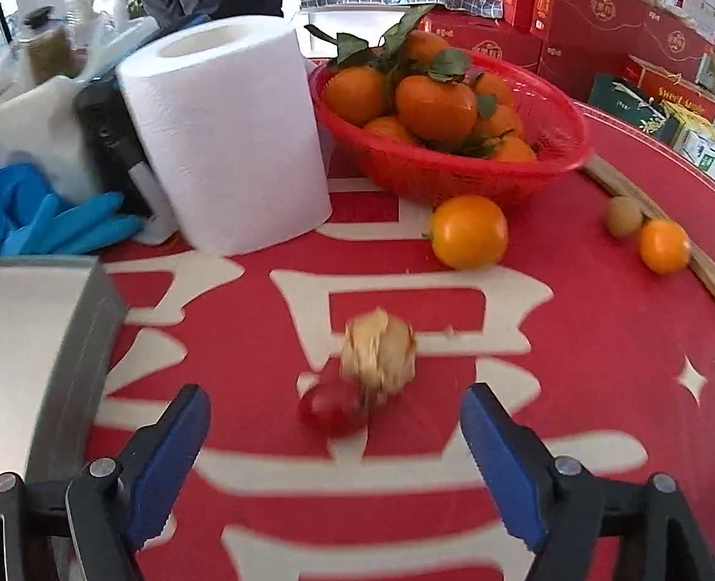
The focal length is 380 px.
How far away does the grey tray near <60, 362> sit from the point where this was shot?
10.5 cm.
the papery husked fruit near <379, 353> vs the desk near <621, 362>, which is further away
The desk.
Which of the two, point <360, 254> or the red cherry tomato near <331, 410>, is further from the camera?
Point <360, 254>.
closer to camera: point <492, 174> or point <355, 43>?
Point <492, 174>.
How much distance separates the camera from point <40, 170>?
15.4 cm.
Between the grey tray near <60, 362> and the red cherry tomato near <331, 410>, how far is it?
10.1 cm.
